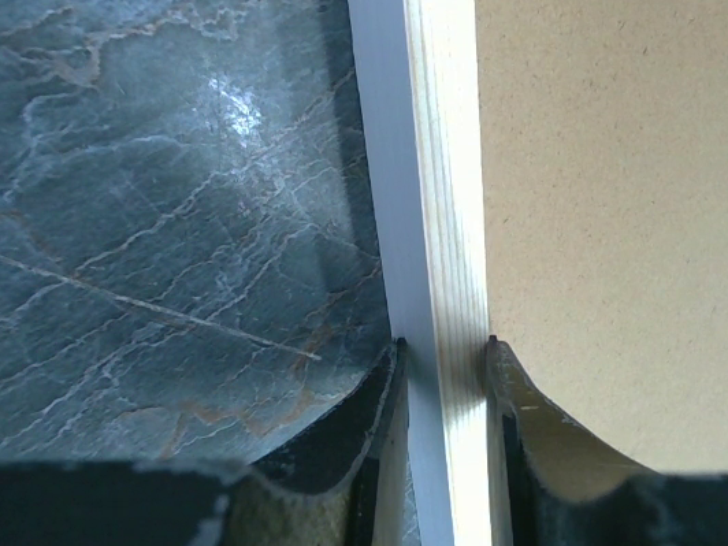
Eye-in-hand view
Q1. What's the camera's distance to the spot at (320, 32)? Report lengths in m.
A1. 0.114 metres or so.

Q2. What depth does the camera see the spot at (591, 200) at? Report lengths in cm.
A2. I'd estimate 16.1 centimetres.

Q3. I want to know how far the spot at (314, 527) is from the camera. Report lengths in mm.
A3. Depth: 32 millimetres.

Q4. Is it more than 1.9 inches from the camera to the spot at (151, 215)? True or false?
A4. True.

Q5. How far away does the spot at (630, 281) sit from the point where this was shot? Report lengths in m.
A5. The depth is 0.184 metres.

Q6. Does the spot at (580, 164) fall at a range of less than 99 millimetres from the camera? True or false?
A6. False.

